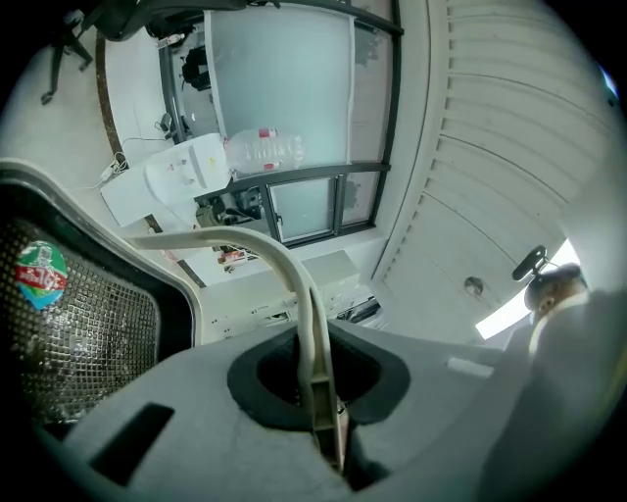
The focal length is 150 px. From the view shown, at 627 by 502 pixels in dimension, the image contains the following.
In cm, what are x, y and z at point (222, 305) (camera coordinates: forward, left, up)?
(135.6, 96.6, -61.2)

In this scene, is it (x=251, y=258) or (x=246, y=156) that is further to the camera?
(x=251, y=258)

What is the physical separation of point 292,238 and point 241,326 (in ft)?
4.161

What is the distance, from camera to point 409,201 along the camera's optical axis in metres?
1.616

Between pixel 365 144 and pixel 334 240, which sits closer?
pixel 365 144

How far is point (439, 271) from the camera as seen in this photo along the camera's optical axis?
1.664m

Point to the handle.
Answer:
(289, 276)

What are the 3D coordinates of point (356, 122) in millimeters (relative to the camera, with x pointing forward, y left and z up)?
(1191, -422, 1269)

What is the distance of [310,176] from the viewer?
4.549 feet

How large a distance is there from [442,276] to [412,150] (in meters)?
1.643

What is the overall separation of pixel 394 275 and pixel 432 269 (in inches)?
32.19

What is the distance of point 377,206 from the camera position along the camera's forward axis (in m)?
2.018

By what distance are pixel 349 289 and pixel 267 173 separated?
1606mm

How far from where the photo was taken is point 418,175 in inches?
54.59

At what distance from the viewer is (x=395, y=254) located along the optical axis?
7.758 ft

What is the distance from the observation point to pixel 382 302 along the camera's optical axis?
279.0 centimetres

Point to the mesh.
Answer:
(90, 337)

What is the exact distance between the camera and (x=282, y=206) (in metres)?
1.574

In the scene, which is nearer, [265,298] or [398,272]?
[265,298]
